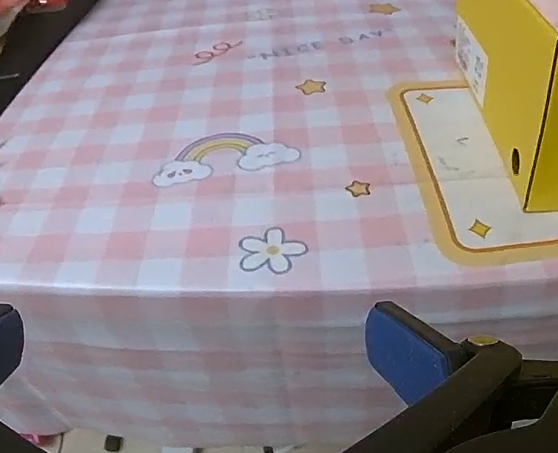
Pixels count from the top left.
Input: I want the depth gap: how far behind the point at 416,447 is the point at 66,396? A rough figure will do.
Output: Approx. 0.31 meters.
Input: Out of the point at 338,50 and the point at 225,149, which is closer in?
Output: The point at 225,149.
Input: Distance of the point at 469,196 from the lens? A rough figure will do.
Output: Approx. 0.35 meters.
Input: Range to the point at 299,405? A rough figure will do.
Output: Approx. 0.36 meters.
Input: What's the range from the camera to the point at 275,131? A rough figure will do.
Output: Approx. 0.42 meters.
